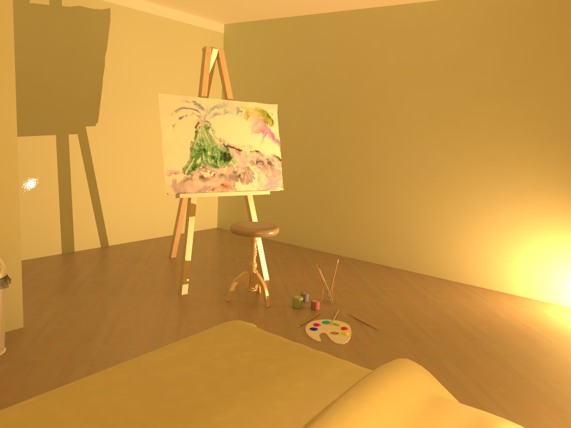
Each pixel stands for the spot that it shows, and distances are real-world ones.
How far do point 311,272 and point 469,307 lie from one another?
52.8 inches

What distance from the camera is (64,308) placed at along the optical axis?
3239mm

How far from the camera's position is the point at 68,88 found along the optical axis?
14.3 feet

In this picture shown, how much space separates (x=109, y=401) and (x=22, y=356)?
1417mm

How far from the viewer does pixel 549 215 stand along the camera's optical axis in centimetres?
387

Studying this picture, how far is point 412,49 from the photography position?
440 cm

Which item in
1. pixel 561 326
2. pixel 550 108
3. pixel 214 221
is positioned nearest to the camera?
pixel 561 326

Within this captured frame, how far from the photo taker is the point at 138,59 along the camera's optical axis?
16.0ft

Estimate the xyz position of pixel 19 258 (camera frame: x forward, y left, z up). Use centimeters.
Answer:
(284, 153, -26)

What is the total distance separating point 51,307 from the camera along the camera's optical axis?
324 cm

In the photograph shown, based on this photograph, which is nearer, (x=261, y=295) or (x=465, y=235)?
(x=261, y=295)

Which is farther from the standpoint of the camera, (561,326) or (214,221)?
(214,221)

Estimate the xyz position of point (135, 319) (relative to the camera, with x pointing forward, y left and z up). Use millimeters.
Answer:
(3123, 949, -667)

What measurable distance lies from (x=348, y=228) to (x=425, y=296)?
4.20 ft

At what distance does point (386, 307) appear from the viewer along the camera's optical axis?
11.8 ft

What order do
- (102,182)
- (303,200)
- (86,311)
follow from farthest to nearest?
1. (303,200)
2. (102,182)
3. (86,311)

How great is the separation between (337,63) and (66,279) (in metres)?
3.15

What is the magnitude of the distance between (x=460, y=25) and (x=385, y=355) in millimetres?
2862

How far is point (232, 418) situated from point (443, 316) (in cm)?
247

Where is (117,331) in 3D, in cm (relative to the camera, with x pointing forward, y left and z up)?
(293, 100, -70)

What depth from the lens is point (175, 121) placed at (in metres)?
3.58

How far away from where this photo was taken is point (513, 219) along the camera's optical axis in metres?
4.03

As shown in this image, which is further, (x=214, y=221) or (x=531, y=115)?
(x=214, y=221)
